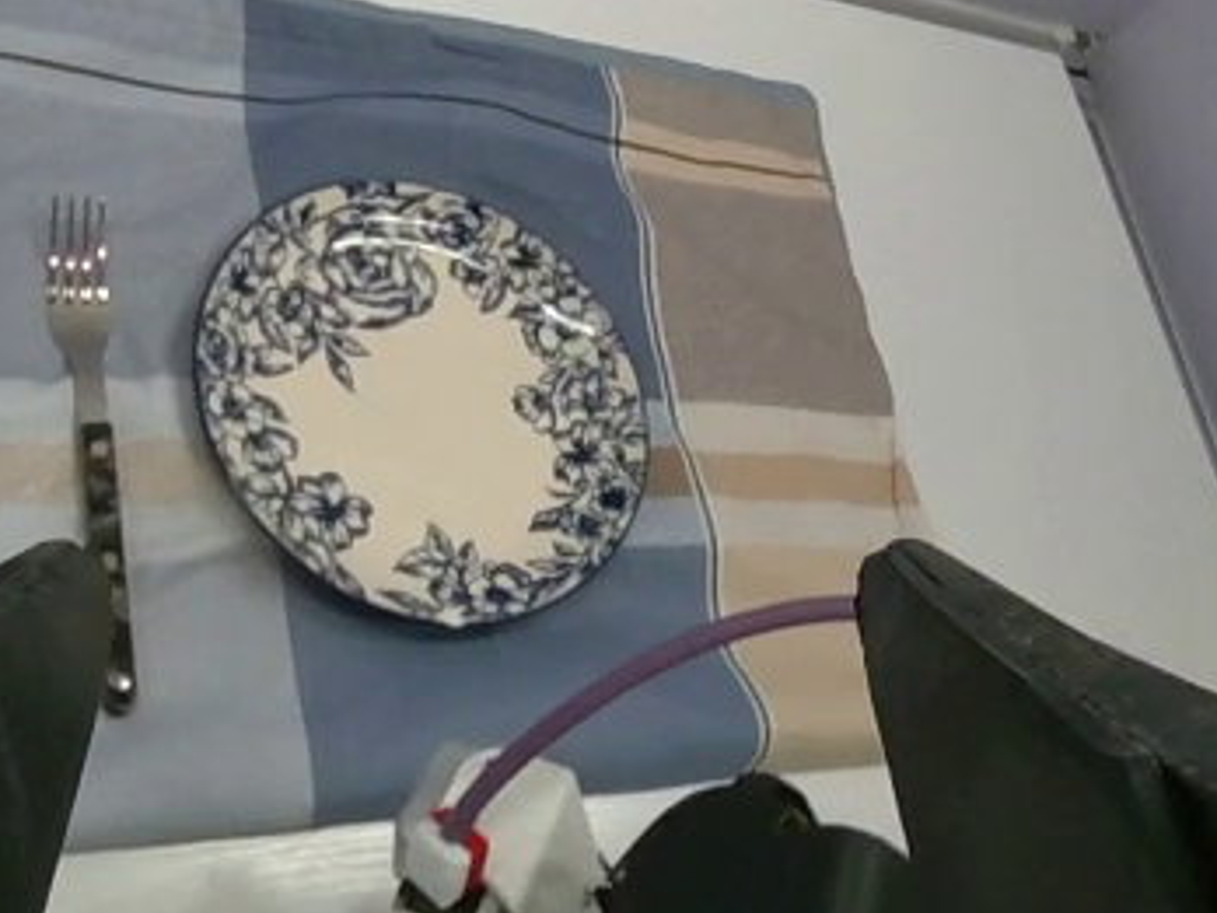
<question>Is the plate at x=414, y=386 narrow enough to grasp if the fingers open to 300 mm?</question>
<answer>Yes</answer>
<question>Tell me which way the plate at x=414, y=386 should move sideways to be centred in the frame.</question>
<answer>right</answer>
